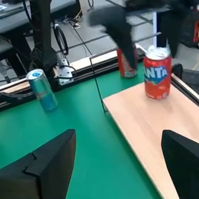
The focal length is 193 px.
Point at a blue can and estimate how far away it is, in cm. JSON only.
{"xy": [41, 89], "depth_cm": 57.3}
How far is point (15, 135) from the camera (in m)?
0.59
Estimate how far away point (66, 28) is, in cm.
371.6
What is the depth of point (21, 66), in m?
1.56
